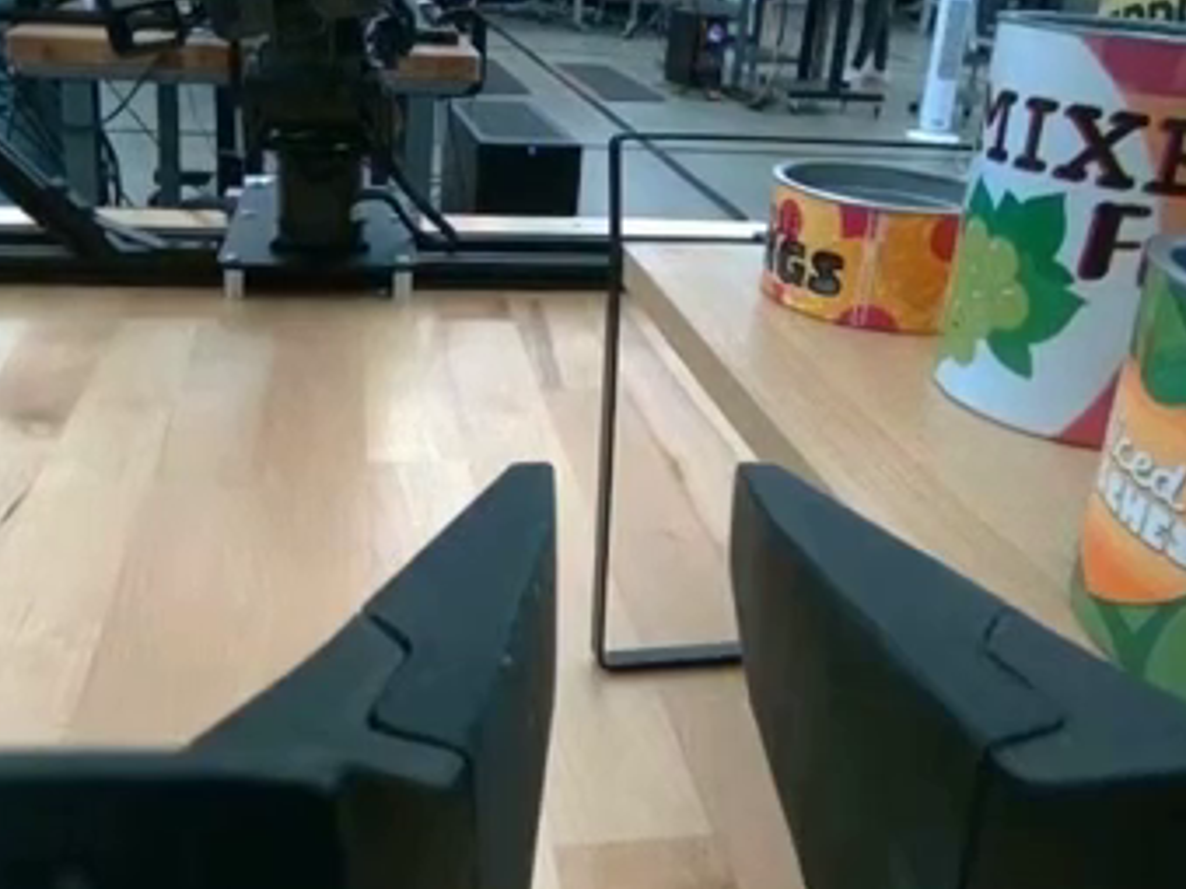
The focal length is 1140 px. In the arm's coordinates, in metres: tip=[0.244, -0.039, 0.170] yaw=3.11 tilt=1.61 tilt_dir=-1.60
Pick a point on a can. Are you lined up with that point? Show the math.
Can: at (1149, 127)
Going straight down, the gripper lands: below the image
Gap right in the image ≈ 0.102 m
Gap up in the image ≈ 0.120 m
Image right, in the arm's axes = (cos(yaw), sin(yaw)) = (cos(3.11), sin(3.11)) = (-1.000, 0.032)
Image up, in the arm's axes = (-sin(yaw), cos(yaw)) = (-0.032, -1.000)
Move = gap right × image right + gap up × image up = 0.102 × (-1.000, 0.032) + 0.120 × (-0.032, -1.000) = (-0.106, -0.117) m
New position = tip + move = (0.244, -0.039) + (-0.106, -0.117) = (0.138, -0.156) m
Length of the move = √((-0.106)² + (-0.117)²) = 0.158 m
Lined up (within 0.02 m)? 0.158 ≥ 0.02, so no
